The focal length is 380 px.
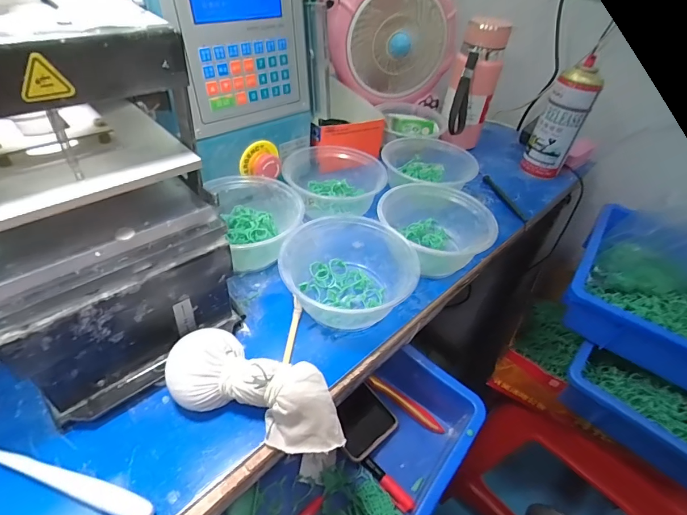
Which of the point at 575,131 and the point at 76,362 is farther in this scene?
the point at 575,131

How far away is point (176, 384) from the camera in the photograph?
0.296m

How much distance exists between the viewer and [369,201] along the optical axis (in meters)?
0.518

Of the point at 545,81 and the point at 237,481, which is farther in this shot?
the point at 545,81

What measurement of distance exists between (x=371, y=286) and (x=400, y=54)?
1.637 feet

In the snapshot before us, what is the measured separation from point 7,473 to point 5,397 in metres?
0.069

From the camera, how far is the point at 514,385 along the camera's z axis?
0.637 meters

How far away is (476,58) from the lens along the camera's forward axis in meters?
0.608

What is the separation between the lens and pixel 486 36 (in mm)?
605

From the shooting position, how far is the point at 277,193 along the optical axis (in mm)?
474

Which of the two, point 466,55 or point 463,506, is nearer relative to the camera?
point 466,55

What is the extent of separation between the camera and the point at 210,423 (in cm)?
30.9

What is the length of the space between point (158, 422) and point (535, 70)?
2.717 ft

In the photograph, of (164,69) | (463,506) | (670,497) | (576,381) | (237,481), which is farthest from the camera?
(463,506)

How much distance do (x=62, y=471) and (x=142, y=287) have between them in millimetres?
140

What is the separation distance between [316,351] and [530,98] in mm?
679

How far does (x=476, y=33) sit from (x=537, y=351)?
1.777 ft

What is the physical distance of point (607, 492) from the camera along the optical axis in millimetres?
613

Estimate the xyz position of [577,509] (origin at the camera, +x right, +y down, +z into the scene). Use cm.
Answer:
(54.8, 58.9, 90.1)

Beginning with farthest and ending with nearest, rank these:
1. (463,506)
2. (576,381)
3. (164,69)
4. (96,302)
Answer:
(463,506), (576,381), (96,302), (164,69)

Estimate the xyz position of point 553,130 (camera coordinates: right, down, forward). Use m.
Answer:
(0.328, -0.199, 0.602)

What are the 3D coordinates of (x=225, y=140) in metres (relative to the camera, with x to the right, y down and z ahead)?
(-0.137, -0.136, 0.447)

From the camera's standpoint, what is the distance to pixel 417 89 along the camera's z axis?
2.517 feet
